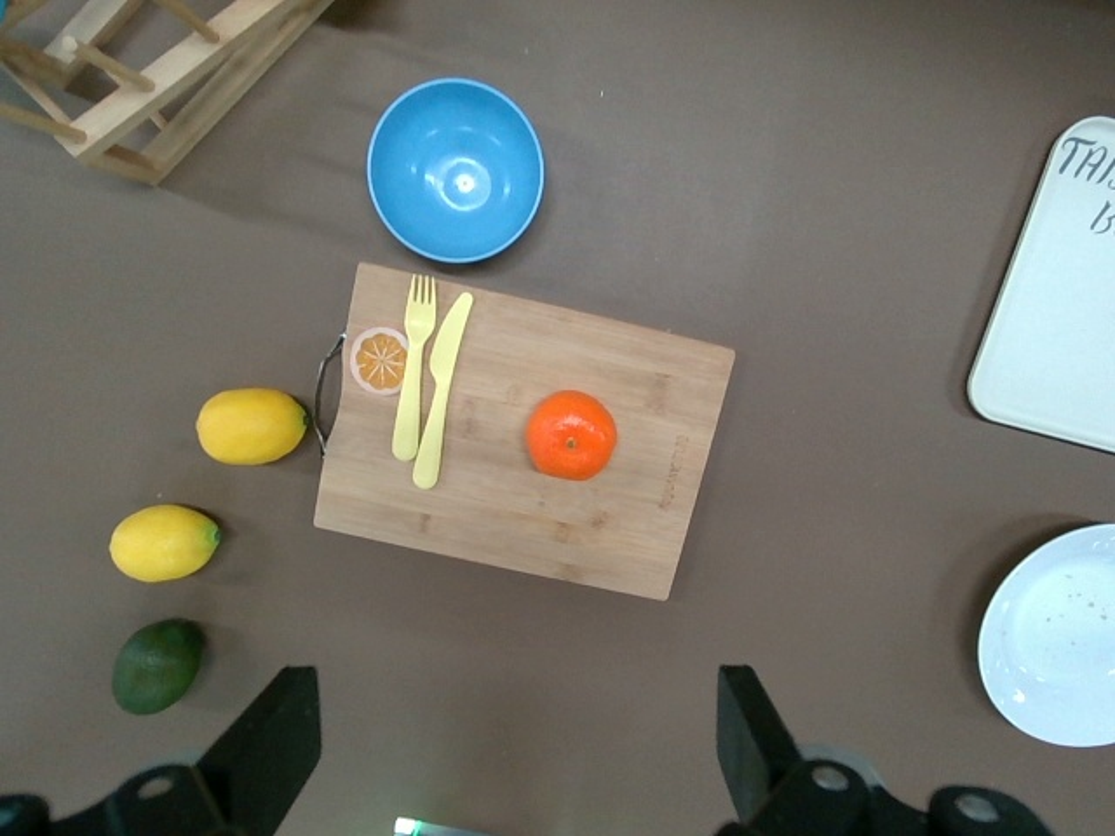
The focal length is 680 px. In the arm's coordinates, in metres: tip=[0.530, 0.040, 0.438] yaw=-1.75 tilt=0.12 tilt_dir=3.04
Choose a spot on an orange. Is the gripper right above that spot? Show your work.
Orange: at (570, 427)
Spot straight below the gripper: (545, 402)
Gap right in the image ≈ 0.019 m
Gap up in the image ≈ -0.017 m
Image right, in the arm's axes = (cos(yaw), sin(yaw)) = (cos(-1.75), sin(-1.75)) = (-0.178, -0.984)
Image up, in the arm's axes = (-sin(yaw), cos(yaw)) = (0.984, -0.178)
Move = gap right * image right + gap up * image up = 0.019 * (-0.178, -0.984) + (-0.017) * (0.984, -0.178) = (-0.020, -0.016) m
Goal = tip + move = (0.530, 0.040) + (-0.020, -0.016) = (0.510, 0.024) m
Length of the move = sqrt((-0.020)^2 + (-0.016)^2) = 0.026 m
Lined up (within 0.02 m)? 0.026 >= 0.02, so no
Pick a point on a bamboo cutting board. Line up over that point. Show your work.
Bamboo cutting board: at (610, 532)
Spot straight below the gripper: (545, 402)
Gap right in the image ≈ 0.054 m
Gap up in the image ≈ -0.125 m
Image right, in the arm's axes = (cos(yaw), sin(yaw)) = (cos(-1.75), sin(-1.75)) = (-0.178, -0.984)
Image up, in the arm's axes = (-sin(yaw), cos(yaw)) = (0.984, -0.178)
Move = gap right * image right + gap up * image up = 0.054 * (-0.178, -0.984) + (-0.125) * (0.984, -0.178) = (-0.133, -0.031) m
Goal = tip + move = (0.530, 0.040) + (-0.133, -0.031) = (0.397, 0.009) m
Length of the move = sqrt((-0.133)^2 + (-0.031)^2) = 0.137 m
Lined up to begin with (within 0.02 m)? 0.137 >= 0.02, so no
